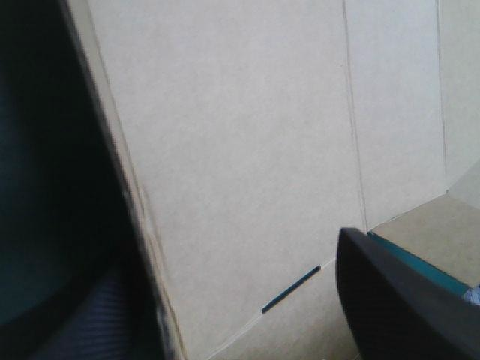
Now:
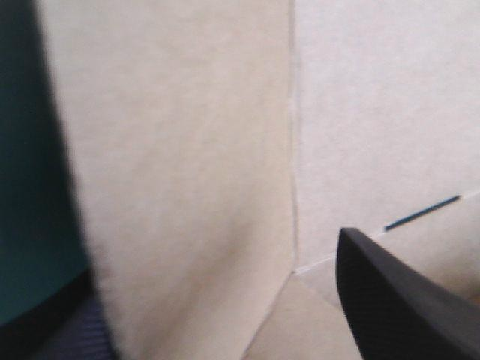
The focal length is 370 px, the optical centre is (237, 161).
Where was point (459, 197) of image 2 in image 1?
[319, 267]
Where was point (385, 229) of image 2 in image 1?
[262, 312]
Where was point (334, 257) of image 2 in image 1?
[220, 351]
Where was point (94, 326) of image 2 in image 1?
on the gripper
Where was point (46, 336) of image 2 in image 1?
on the gripper
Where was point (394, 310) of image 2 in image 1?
on the gripper
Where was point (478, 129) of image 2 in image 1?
[315, 209]
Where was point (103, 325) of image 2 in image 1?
on the gripper
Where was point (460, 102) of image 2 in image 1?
[293, 192]
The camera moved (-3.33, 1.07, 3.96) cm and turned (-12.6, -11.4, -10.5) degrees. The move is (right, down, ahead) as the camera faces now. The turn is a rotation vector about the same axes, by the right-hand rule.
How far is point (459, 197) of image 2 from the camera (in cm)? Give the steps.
In image 1: (319, 267)
Lens distortion: small
With the camera's turn undone = (319, 267) rotated by (12.6, 11.4, 10.5) degrees = (381, 207)
Disparity in x = 381 − 459 = -78 px
Pixels from centre = 381 − 237 = 144 px
Depth = (focal length × move right − pixels from centre × move ahead) / disparity = (370 × (-3.33) − 144 × 3.96) / (-78) = (-1232.1 − 570.24) / (-78) = -1802.34 / (-78) = 23.1 cm
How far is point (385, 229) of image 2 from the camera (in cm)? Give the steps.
In image 1: (262, 312)
Lens distortion: small
With the camera's turn undone = (262, 312) rotated by (12.6, 11.4, 10.5) degrees = (314, 235)
Disparity in x = 314 − 385 = -71 px
Pixels from centre = 314 − 237 = 77 px
Depth = (focal length × move right − pixels from centre × move ahead) / disparity = (370 × (-3.33) − 77 × 3.96) / (-71) = (-1232.1 − 304.92) / (-71) = -1537.02 / (-71) = 21.6 cm
